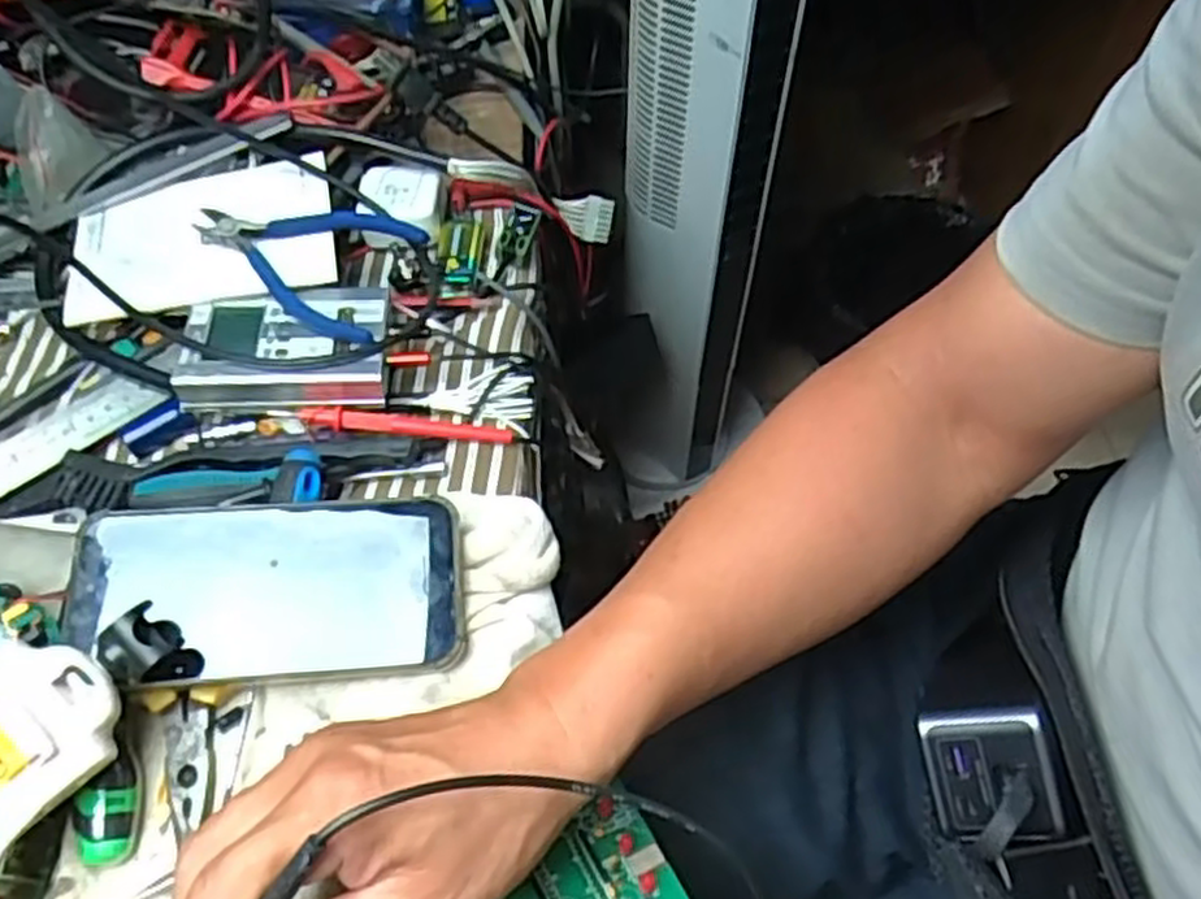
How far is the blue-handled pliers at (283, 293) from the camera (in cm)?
51.0
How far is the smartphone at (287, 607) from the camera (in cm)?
41.1
